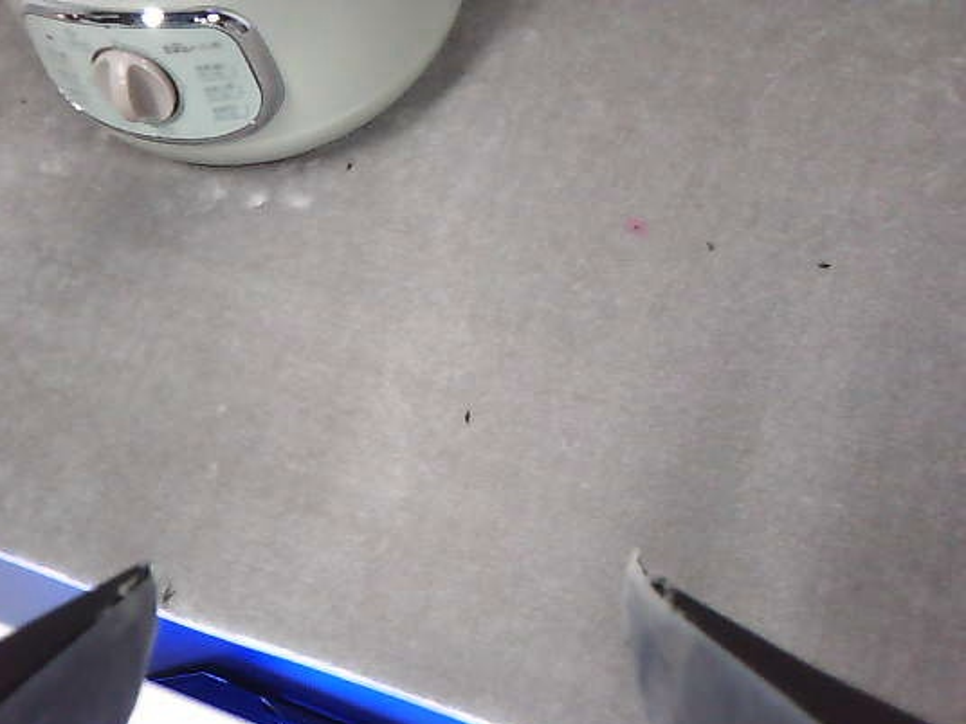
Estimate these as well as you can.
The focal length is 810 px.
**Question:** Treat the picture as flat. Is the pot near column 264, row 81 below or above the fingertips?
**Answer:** above

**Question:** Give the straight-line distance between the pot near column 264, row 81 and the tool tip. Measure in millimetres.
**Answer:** 305 mm

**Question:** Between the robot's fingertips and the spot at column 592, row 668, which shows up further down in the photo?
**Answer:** the spot at column 592, row 668

